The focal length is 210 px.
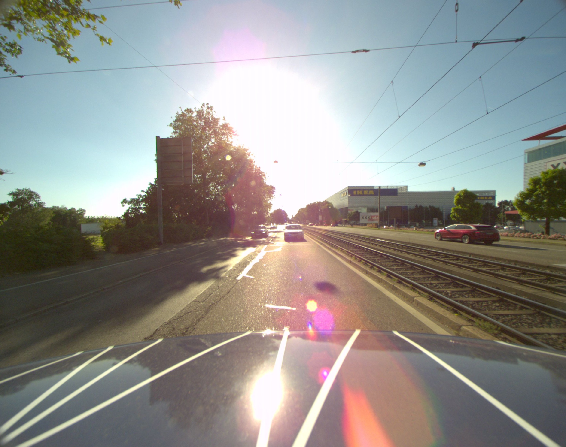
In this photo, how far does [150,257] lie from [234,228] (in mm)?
25165

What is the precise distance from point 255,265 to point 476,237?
1658 cm

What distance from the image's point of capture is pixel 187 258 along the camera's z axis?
34.7 ft

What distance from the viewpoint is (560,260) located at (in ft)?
30.9

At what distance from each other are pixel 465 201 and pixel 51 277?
43689 millimetres

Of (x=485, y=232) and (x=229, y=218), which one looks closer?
(x=485, y=232)

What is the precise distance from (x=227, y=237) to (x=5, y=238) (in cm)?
1760

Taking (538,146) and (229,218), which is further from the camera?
(538,146)

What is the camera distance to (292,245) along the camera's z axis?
14.8 metres

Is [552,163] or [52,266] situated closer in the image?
[52,266]

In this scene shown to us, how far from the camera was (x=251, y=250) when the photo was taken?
43.0 feet

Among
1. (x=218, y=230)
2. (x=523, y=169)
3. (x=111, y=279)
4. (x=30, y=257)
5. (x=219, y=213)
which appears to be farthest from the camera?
(x=523, y=169)

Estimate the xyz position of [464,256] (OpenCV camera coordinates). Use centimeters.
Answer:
(912, 167, 1039)

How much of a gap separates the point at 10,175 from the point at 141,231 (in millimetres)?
7388

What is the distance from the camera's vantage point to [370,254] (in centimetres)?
1168

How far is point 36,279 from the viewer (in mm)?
6735

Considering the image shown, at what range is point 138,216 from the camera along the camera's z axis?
72.9ft

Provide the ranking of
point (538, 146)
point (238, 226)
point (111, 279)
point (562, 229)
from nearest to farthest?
point (111, 279) → point (238, 226) → point (562, 229) → point (538, 146)

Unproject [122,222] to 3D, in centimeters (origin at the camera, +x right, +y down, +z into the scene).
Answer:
(-1576, -7, 2095)

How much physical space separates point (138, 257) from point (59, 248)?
3.09 meters

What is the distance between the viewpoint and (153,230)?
15254 millimetres

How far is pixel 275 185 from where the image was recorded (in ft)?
214

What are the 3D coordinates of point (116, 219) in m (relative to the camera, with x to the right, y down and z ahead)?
(-16.46, -0.40, 21.07)
